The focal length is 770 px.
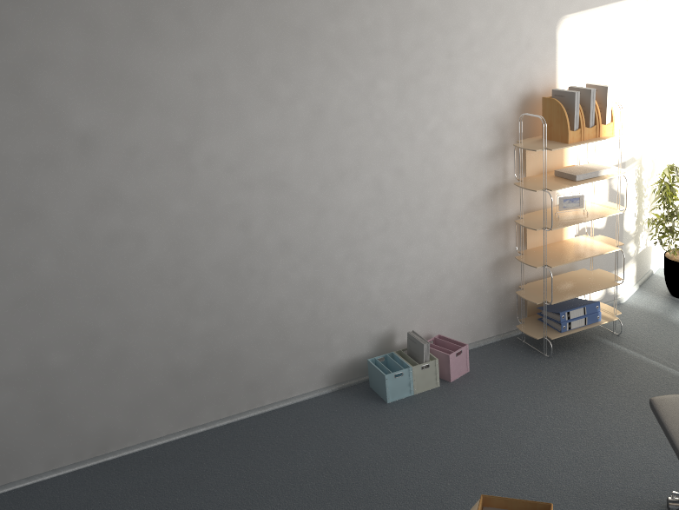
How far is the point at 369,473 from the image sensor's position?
4.04 m

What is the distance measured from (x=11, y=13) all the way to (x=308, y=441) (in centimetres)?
269

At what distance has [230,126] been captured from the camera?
416 cm

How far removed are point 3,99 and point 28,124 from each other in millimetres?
159

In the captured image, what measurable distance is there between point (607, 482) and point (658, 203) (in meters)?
2.99

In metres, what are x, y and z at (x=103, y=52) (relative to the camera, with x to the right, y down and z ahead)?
(-1.16, -1.00, 3.80)

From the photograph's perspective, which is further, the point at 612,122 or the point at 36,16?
the point at 612,122

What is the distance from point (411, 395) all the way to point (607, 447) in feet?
3.93

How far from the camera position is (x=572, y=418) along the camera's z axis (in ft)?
14.3

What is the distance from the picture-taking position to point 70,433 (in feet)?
14.0

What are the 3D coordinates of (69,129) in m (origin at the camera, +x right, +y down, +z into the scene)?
(-1.35, -0.63, 3.84)

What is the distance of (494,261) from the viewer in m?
5.15

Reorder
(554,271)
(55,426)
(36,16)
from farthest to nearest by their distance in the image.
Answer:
(554,271) > (55,426) > (36,16)

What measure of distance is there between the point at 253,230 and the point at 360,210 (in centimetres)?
68

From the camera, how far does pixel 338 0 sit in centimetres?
422

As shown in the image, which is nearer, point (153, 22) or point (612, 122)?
point (153, 22)

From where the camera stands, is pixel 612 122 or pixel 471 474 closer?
pixel 471 474

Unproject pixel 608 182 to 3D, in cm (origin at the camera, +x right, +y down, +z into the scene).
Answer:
(186, -50, 536)

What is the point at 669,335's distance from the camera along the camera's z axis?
515 cm

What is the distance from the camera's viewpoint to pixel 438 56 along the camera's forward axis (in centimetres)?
456

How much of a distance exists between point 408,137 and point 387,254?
73 cm

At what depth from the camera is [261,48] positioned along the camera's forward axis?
4.12m

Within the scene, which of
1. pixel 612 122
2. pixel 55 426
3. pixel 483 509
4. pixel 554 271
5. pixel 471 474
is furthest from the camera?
pixel 554 271
